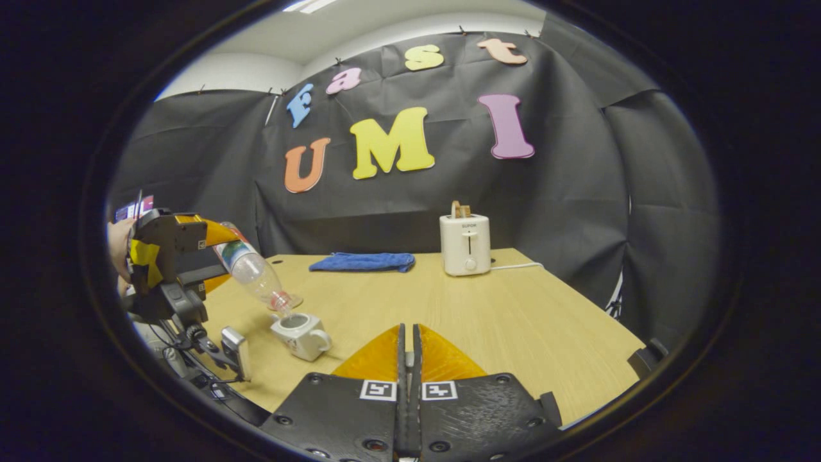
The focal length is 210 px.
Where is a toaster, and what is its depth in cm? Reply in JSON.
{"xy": [466, 244], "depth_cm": 50.0}
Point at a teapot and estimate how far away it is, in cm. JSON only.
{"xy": [300, 333], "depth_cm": 19.0}
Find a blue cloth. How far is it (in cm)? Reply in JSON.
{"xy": [362, 262], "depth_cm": 65.5}
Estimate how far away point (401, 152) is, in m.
0.75
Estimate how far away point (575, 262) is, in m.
0.58
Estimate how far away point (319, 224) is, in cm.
88.3
